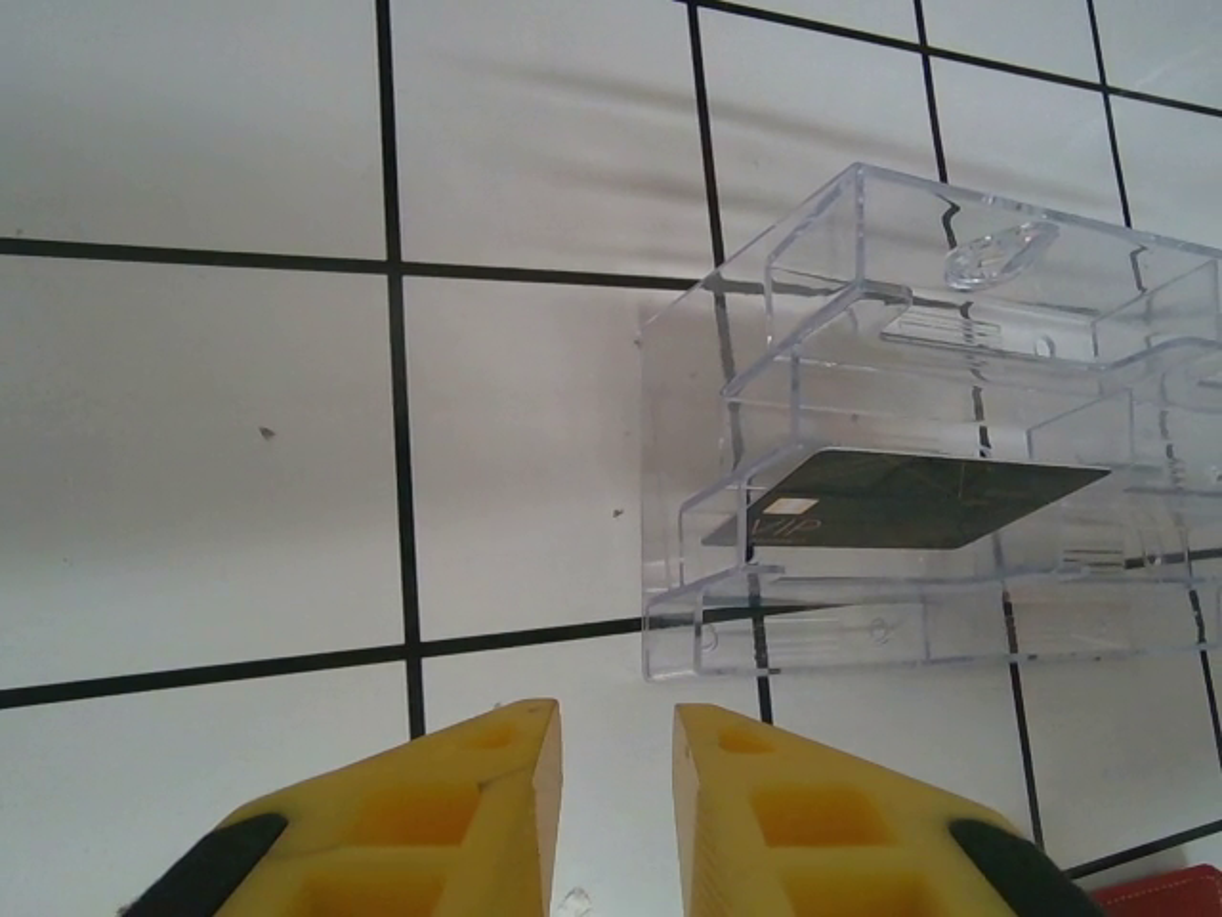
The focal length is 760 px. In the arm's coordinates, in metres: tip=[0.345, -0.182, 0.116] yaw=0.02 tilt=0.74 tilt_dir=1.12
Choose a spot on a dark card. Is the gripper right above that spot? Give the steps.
Dark card: pixel (850, 497)
Going straight down, the gripper lands at: (453, 671)
Gap right in the picture ≈ 0.079 m
Gap up in the picture ≈ 0.040 m
Picture right, in the arm's axes = (cos(yaw), sin(yaw)) = (cos(0.02), sin(0.02)) = (1.000, 0.020)
Picture up, in the arm's axes = (-sin(yaw), cos(yaw)) = (-0.020, 1.000)
Move = gap right × picture right + gap up × picture up = 0.079 × (1.000, 0.020) + 0.040 × (-0.020, 1.000) = (0.078, 0.042) m
Goal = tip + move = (0.345, -0.182) + (0.078, 0.042) = (0.423, -0.140) m
Length of the move = √(0.078² + 0.042²) = 0.089 m
Lined up (within 0.02 m)? 0.089 ≥ 0.02, so no
